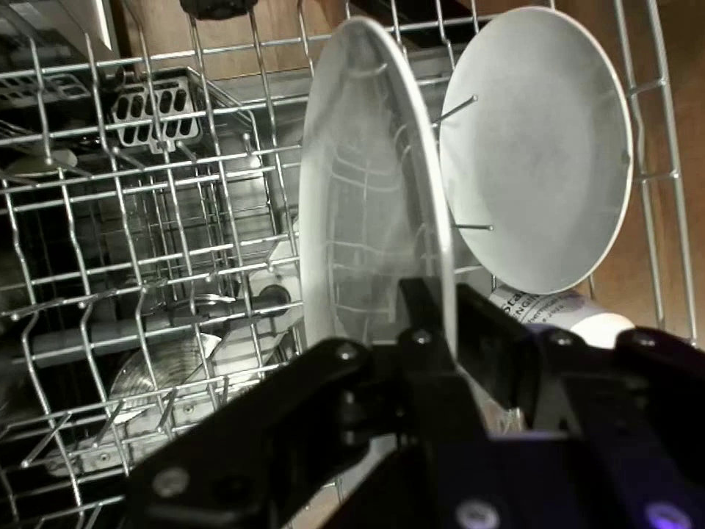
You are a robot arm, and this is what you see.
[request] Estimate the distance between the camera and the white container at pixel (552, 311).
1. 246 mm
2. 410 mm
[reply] 2
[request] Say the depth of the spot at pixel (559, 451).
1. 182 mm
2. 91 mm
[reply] 2
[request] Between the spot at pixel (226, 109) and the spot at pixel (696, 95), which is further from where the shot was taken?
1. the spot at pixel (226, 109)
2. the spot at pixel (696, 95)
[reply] 2
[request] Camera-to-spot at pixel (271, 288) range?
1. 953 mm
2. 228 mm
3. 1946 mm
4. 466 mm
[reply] 4
